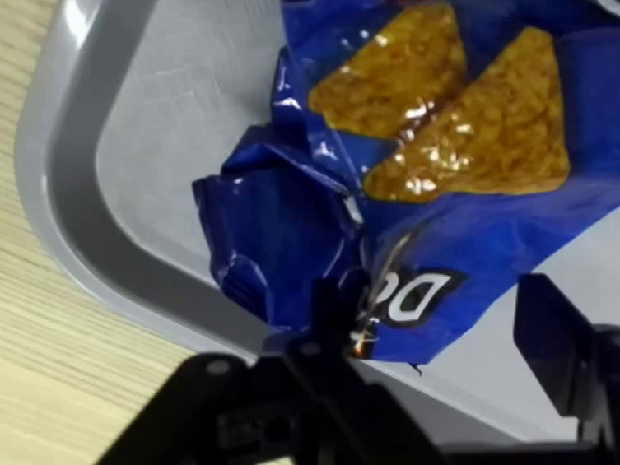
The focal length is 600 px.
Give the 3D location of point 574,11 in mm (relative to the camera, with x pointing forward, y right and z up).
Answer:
(132, 58, 49)

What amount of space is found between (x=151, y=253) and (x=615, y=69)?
0.530 feet

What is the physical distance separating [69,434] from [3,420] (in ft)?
0.104

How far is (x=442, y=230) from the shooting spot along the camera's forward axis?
15.4 centimetres

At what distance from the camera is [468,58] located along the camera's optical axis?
12.4cm

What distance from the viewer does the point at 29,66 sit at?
193 mm

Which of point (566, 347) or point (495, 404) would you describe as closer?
point (566, 347)

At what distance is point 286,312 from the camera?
17.0cm

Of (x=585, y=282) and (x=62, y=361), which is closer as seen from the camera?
(x=585, y=282)

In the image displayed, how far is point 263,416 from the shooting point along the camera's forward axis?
0.108 m

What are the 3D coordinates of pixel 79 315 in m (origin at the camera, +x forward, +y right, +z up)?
(0.248, -0.095, -0.034)

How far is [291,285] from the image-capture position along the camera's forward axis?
0.548ft

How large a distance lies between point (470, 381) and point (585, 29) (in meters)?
0.155

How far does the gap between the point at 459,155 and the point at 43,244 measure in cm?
14.9

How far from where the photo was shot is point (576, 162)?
13.7 cm

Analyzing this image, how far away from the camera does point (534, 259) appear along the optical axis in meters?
0.176

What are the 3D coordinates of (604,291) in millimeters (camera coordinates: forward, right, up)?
(215, 107, -21)

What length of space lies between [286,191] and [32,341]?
6.26 inches

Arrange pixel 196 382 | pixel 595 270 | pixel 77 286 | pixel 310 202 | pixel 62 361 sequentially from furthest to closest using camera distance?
pixel 62 361
pixel 77 286
pixel 595 270
pixel 310 202
pixel 196 382

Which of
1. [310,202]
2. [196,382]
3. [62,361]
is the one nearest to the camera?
[196,382]

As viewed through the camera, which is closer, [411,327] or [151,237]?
[411,327]

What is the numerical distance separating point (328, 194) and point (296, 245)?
16mm

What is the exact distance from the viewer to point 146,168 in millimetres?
205
